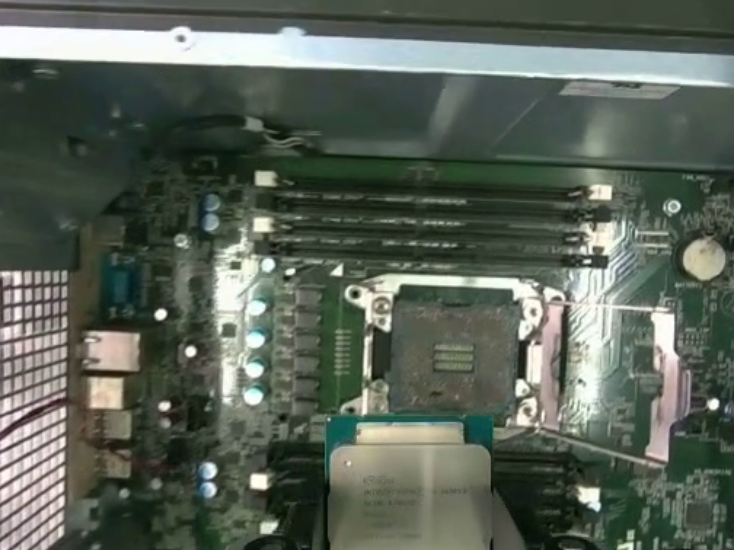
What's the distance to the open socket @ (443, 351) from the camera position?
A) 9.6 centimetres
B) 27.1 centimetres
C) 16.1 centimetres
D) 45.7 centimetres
B

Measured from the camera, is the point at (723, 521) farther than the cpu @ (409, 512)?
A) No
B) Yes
B

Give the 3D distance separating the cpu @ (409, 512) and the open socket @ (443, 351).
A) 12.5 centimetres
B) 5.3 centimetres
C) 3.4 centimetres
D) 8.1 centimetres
A

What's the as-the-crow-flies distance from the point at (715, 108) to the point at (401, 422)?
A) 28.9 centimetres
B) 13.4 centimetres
B

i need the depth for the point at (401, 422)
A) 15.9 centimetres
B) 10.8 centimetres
A

